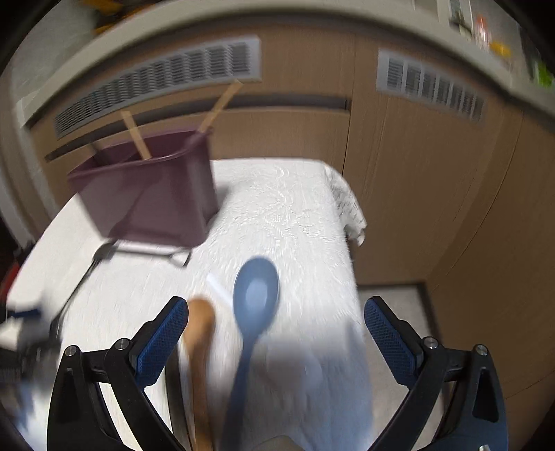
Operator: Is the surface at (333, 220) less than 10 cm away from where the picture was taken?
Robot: No.
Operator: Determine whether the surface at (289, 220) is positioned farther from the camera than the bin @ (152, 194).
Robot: Yes.
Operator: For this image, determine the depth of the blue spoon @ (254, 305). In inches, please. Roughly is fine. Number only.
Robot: 6
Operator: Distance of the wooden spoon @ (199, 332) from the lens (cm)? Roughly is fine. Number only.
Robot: 14
